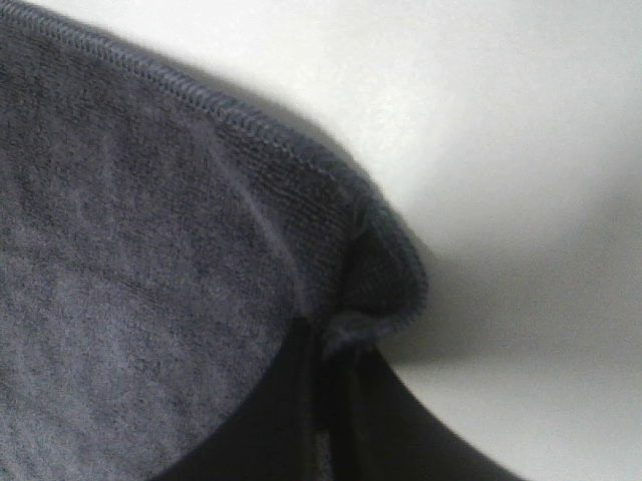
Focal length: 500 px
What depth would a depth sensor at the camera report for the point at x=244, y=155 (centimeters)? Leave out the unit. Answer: 12.2
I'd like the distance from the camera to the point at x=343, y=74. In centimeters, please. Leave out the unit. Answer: 11.0
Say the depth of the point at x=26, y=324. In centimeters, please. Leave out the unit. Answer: 18.6
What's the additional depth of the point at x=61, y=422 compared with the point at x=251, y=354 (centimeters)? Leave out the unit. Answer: 5.2
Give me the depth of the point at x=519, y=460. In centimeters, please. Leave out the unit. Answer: 12.4
